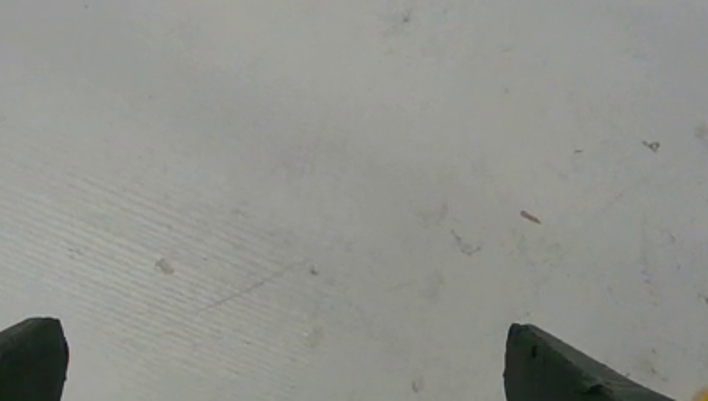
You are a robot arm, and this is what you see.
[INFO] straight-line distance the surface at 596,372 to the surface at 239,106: 11.1 inches
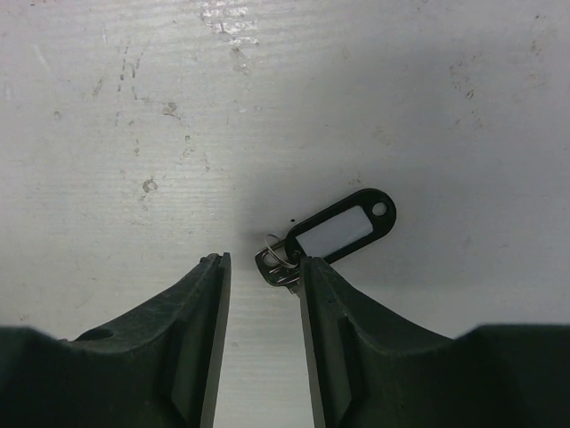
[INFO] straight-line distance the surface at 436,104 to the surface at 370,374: 4.8 inches
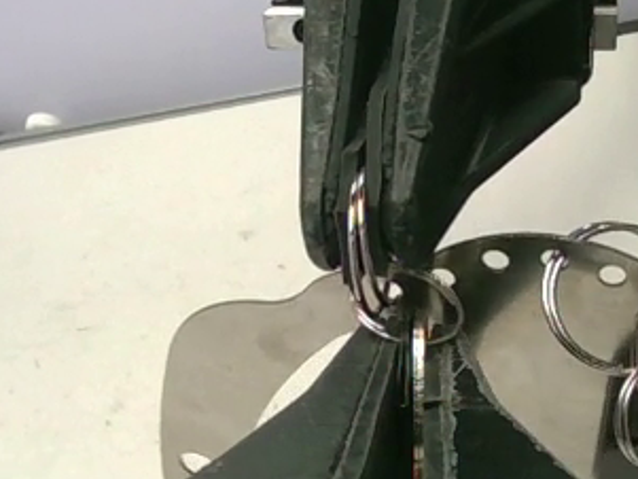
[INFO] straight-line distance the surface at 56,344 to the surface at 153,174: 7.3 inches
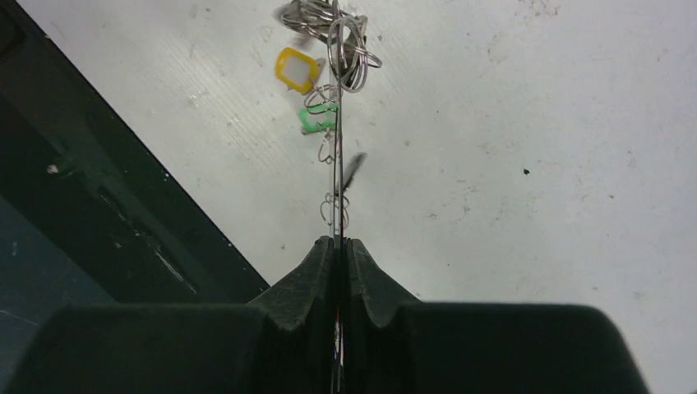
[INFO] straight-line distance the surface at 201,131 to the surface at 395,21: 7.6 inches
